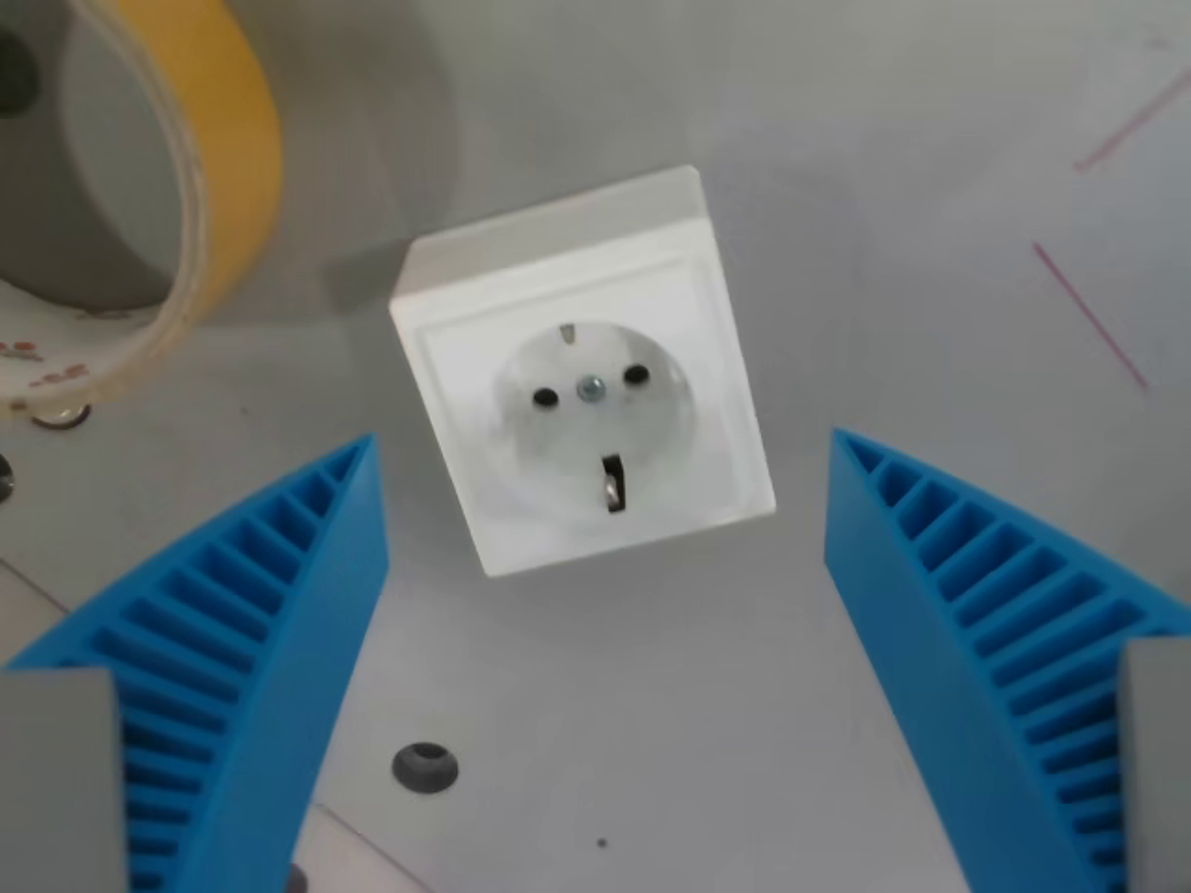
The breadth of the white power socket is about 2.4 inches.
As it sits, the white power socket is 2.0 inches tall.
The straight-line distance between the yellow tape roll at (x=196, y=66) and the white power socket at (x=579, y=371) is 3.5 inches.
